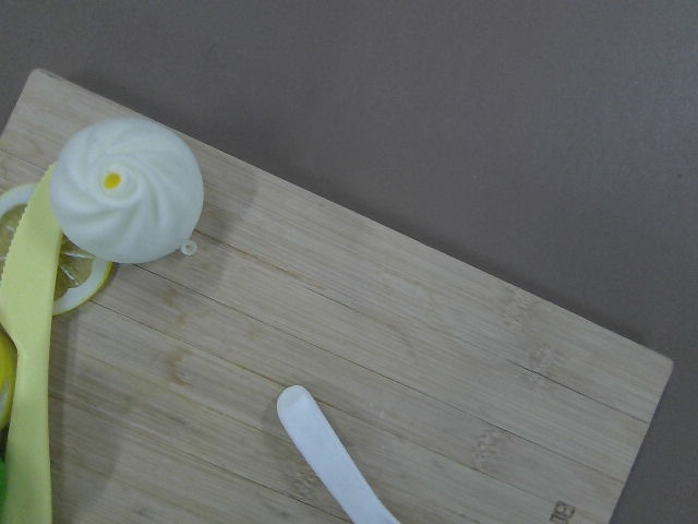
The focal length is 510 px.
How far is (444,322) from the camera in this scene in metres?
0.241

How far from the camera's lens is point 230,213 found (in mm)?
234

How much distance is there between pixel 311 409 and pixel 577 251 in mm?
155

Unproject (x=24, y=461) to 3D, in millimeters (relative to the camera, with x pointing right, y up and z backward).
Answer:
(-138, -83, -215)

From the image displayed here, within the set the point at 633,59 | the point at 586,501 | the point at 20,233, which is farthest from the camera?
the point at 633,59

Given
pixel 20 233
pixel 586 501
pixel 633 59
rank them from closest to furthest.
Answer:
1. pixel 20 233
2. pixel 586 501
3. pixel 633 59

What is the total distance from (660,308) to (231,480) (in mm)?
229

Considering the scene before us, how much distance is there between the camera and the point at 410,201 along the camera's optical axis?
254mm

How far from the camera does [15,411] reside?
21.5 centimetres

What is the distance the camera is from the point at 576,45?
264 mm

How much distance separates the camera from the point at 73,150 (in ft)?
0.643

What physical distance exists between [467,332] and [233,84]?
165 mm

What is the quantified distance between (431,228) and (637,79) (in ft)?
0.448

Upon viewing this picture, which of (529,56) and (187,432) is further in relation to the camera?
(529,56)

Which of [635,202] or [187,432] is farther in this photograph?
[635,202]

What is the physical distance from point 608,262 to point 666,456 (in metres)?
0.104

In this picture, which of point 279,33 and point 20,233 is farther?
point 279,33

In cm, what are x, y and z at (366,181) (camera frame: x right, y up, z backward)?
(0.9, 4.1, -25.3)

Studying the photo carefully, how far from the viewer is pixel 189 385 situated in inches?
9.08

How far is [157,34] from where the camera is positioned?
0.247m

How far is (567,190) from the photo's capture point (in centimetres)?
26.1

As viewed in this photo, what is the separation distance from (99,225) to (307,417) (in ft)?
0.381

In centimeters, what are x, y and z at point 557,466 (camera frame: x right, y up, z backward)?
(10.0, -9.7, -24.4)
